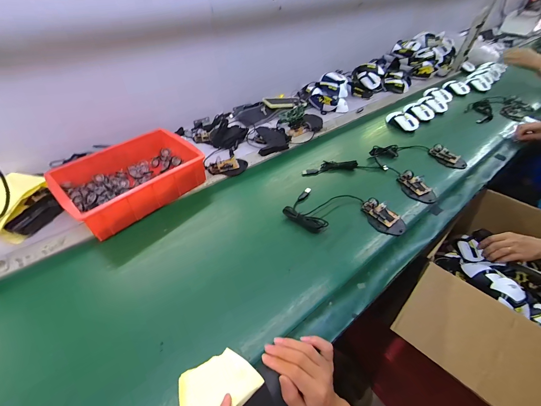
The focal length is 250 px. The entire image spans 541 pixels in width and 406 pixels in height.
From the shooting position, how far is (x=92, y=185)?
59.3cm

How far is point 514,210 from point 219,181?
849 millimetres

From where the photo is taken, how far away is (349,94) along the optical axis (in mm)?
1055

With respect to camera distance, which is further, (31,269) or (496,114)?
(496,114)

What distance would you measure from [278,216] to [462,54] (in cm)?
154.3

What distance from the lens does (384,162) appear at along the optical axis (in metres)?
0.768

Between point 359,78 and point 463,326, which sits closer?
point 463,326

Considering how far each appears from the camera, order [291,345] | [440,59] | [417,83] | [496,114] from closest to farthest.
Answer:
[291,345] < [496,114] < [417,83] < [440,59]

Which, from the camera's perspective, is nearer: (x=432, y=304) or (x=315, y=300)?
(x=315, y=300)

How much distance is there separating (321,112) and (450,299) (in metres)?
0.730

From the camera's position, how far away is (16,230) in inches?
20.74

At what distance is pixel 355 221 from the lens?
1.879ft

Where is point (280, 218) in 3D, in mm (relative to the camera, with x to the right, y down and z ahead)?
(23, 36, 583)

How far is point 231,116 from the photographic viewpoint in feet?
3.012

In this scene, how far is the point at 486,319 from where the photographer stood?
500 mm

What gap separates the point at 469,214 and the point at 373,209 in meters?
0.441

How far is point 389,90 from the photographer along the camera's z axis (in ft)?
3.753

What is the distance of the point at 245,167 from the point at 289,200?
0.589 ft

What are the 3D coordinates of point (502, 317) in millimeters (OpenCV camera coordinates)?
(452, 223, 491)

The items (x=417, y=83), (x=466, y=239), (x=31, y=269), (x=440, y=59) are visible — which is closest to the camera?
(x=31, y=269)

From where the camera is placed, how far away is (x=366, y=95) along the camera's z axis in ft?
3.413

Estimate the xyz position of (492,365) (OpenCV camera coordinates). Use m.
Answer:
(0.419, 0.305, 0.476)

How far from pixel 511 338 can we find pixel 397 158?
1.633ft
